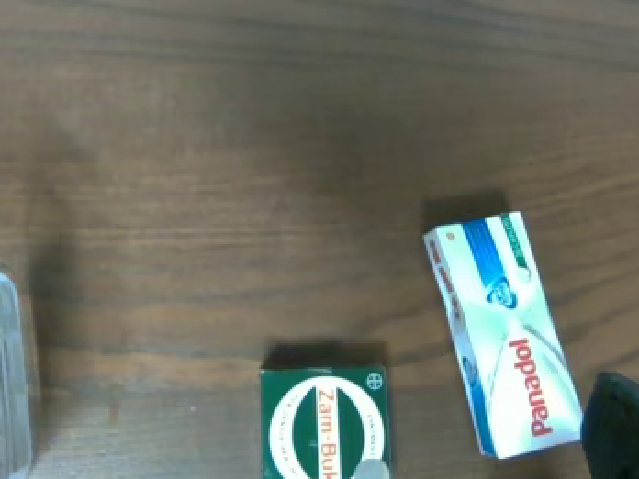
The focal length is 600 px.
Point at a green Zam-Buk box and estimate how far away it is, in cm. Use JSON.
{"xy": [324, 402], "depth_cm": 29.0}
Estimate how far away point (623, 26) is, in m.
0.399
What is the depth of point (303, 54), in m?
0.371
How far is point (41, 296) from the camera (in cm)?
31.7
